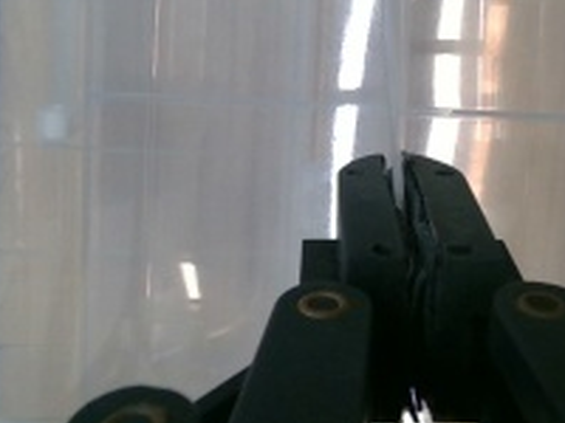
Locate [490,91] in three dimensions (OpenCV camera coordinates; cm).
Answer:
(9.7, -5.6, 27.7)

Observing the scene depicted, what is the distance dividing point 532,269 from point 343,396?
24.7cm

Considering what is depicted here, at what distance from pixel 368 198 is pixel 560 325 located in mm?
43

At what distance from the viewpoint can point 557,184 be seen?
26.9 cm

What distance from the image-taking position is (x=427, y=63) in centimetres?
28.8

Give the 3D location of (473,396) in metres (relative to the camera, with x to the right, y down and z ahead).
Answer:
(0.025, 0.024, 0.080)

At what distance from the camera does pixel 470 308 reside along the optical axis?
0.258 ft

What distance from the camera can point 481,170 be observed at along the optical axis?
11.17 inches

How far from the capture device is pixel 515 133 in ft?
0.900

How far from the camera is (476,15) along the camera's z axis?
274 millimetres

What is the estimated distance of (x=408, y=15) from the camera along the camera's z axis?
0.946 ft

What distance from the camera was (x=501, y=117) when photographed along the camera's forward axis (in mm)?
276

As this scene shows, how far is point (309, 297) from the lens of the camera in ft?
0.248

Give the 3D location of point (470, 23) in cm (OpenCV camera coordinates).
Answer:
(8.8, -8.8, 27.6)
